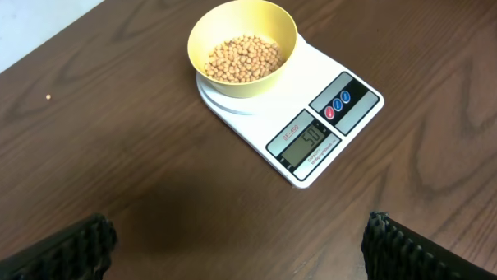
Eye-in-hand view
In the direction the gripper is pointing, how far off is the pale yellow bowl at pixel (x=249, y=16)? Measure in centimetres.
Estimated 28.1 cm.
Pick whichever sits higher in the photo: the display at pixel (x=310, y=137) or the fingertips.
In the photo, the display at pixel (x=310, y=137) appears higher than the fingertips.
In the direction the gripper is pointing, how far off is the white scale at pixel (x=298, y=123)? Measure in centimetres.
Estimated 20.9 cm.
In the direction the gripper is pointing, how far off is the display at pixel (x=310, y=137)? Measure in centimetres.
Estimated 19.5 cm.
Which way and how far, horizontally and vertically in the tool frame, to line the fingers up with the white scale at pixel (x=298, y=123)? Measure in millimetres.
Go 66 mm right and 47 mm down.
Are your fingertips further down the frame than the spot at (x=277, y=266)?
No.
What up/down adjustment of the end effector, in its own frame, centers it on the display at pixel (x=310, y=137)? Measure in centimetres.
You'd move 5.9 cm down.
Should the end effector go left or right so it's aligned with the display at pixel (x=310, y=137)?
Pretty sure it's right.
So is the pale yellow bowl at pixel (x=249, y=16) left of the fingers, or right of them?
Right, I think.
